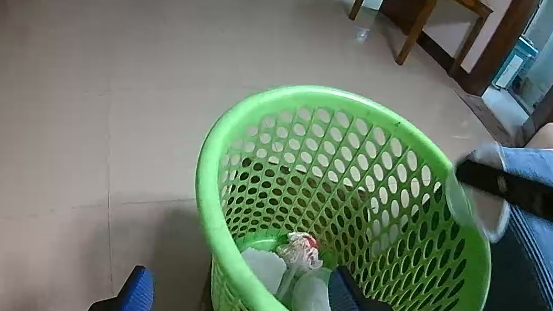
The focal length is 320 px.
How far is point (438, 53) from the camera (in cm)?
238.8
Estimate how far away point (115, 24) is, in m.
1.589
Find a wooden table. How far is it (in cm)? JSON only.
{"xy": [426, 10], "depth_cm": 170.0}
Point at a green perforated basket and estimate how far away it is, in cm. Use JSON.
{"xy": [465, 278], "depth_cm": 22.3}
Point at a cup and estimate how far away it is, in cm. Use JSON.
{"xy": [475, 207], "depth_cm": 16.6}
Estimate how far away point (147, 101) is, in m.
1.216
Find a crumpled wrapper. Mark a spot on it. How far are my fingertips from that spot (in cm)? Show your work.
Where the fingertips would meet: pixel (237, 272), depth ≈ 13.1 cm
Crumpled wrapper: pixel (299, 247), depth ≈ 41.8 cm
Forward = object depth − fingertip depth = 41.8 − 13.1 = 28.7 cm
Right of the fingertips ≈ 8.2 cm
Down from the fingertips ≈ 4.3 cm
Total distance = √(forward² + right² + down²) = √(28.7² + 8.2² + 4.3²) = 30.2 cm
